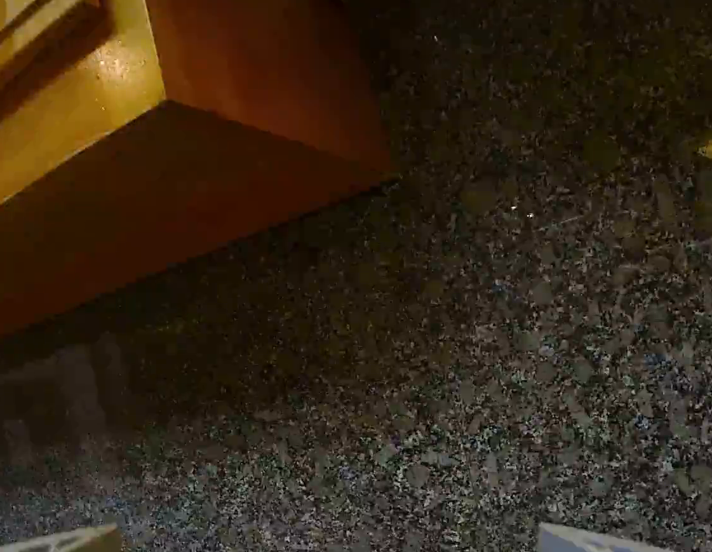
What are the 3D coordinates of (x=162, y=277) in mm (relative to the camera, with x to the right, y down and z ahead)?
(-208, -2, 663)

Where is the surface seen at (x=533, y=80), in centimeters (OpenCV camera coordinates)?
(13.6, -15.1, 48.7)

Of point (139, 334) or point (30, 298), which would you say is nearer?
point (30, 298)

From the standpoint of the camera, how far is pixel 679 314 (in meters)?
0.441

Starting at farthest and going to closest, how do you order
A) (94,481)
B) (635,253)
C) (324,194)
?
(94,481) > (324,194) > (635,253)

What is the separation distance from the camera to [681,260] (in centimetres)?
44.1

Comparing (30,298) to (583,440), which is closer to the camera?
(583,440)

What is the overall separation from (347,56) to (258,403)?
1.080ft

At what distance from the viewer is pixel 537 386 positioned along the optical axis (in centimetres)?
48.6

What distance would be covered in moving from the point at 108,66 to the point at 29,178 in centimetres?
8.3

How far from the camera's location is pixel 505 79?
49.7 cm

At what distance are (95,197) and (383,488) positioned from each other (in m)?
0.348

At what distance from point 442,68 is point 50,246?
0.341 metres

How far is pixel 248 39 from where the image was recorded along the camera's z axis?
1.225ft

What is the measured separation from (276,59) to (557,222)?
23.8 centimetres

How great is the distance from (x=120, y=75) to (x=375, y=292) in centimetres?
30.0

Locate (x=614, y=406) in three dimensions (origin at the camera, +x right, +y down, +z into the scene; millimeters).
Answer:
(198, 96, 460)

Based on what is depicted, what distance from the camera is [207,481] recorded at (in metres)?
0.642

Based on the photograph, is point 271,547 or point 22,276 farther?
point 271,547

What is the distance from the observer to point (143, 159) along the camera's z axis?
351 mm

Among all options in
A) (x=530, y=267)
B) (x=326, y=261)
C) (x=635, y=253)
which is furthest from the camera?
(x=326, y=261)

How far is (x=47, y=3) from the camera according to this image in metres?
0.302

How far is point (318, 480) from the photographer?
0.578 metres
